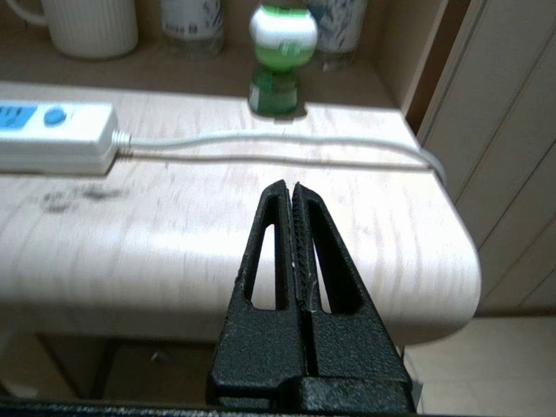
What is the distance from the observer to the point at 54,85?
0.34m

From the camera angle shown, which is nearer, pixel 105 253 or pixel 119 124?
pixel 105 253

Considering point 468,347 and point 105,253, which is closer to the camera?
point 105,253

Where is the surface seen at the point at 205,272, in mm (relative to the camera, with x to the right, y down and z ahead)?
(-45, 40, 228)

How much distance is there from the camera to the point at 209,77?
1.243 feet

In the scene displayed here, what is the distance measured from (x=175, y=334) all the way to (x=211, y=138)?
0.476ft

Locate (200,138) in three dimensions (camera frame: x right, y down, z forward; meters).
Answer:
(-0.060, -0.053, 0.281)

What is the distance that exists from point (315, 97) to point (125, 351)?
2.732 ft

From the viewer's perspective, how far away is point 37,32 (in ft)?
1.41

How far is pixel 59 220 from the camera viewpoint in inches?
9.20

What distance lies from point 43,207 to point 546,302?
1173 mm

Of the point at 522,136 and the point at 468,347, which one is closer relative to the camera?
the point at 522,136

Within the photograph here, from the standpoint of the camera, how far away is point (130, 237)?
9.14 inches

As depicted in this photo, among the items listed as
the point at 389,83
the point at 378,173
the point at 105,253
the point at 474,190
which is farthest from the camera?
the point at 474,190

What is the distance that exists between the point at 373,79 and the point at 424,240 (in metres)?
0.22

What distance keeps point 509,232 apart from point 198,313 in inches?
29.84

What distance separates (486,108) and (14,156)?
0.61 metres

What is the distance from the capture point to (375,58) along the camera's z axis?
0.45 meters

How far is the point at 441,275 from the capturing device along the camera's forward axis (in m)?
0.24

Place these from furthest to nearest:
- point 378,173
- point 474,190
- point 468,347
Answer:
1. point 468,347
2. point 474,190
3. point 378,173

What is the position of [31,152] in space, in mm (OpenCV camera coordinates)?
(-167, -38, 240)

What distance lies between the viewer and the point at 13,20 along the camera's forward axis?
16.22 inches

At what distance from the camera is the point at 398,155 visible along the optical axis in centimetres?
31.2
